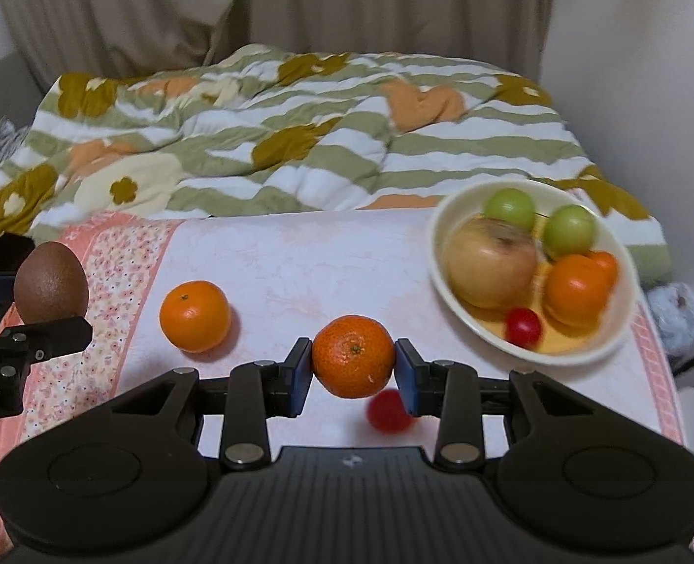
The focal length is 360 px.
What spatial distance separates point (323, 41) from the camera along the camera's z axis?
116.4 cm

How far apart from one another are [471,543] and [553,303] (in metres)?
0.254

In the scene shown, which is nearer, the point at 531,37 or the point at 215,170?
the point at 215,170

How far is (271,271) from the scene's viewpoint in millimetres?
319

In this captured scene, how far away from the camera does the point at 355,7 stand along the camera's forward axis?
1042 millimetres

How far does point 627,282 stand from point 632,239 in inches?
10.37

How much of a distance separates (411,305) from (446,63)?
1065mm

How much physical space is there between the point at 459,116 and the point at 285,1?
2.611 feet

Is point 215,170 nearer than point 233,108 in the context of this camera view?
Yes

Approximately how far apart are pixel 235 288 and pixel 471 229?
199 mm

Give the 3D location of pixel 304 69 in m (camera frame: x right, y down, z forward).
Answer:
(-0.133, -0.646, 0.988)

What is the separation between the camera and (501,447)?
0.649ft

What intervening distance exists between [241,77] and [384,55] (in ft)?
1.560

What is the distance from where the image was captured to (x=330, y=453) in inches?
2.35

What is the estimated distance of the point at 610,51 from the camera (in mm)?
637

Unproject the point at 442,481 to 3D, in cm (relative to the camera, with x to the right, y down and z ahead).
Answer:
(1.5, 3.2, 5.2)

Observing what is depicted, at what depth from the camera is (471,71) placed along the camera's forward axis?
0.954m

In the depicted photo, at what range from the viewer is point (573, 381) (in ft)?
0.784

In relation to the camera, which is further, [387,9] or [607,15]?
[387,9]

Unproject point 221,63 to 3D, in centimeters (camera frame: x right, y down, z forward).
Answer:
(-43.5, -74.2, 104.7)

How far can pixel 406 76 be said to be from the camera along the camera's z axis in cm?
92.8

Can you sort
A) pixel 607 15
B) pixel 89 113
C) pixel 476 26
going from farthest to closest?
1. pixel 476 26
2. pixel 89 113
3. pixel 607 15

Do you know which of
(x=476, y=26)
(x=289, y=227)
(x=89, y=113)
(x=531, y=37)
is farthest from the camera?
(x=476, y=26)
